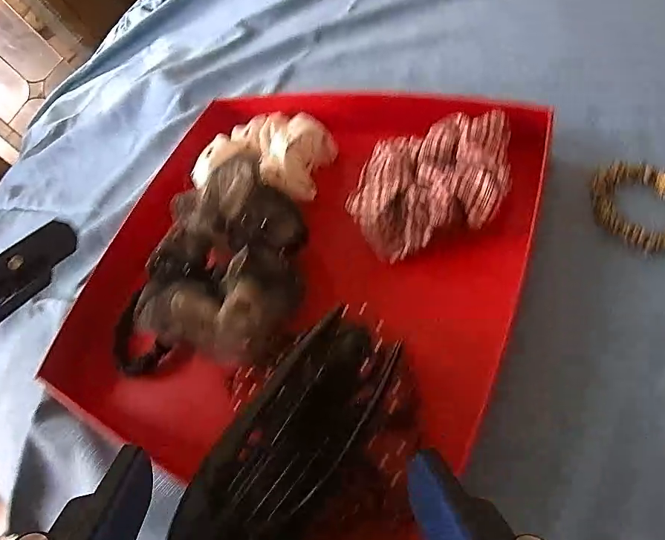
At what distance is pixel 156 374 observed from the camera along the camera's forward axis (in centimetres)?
23.9

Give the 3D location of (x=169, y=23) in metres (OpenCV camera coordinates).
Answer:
(-0.217, -0.360, 0.551)

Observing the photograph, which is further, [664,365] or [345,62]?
[345,62]

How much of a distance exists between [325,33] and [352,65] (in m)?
0.070

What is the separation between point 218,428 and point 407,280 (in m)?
0.117

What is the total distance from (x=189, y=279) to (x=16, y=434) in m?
0.208

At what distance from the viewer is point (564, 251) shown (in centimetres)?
20.7

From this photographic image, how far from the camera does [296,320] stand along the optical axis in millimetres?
227

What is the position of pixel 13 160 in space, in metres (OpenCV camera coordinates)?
(-0.711, -0.278, 0.835)

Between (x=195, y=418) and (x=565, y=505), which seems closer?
(x=565, y=505)

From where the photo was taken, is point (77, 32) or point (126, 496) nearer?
point (126, 496)

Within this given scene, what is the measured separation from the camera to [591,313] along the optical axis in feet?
0.608

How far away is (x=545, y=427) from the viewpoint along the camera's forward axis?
6.52 inches

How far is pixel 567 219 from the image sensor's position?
215mm

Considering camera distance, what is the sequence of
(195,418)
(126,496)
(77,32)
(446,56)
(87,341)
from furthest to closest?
(77,32) > (446,56) > (87,341) > (195,418) > (126,496)

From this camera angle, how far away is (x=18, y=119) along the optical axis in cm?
82.9

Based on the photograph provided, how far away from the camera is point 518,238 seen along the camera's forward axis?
212 millimetres

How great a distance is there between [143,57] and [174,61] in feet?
0.342

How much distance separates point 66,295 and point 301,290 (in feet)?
0.702

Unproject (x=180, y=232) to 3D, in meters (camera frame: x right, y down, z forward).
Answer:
(-0.079, -0.021, 0.228)

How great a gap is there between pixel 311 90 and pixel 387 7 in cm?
13.3

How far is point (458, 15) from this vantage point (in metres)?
0.342

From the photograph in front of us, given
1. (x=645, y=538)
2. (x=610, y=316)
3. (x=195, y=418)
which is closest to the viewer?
(x=645, y=538)
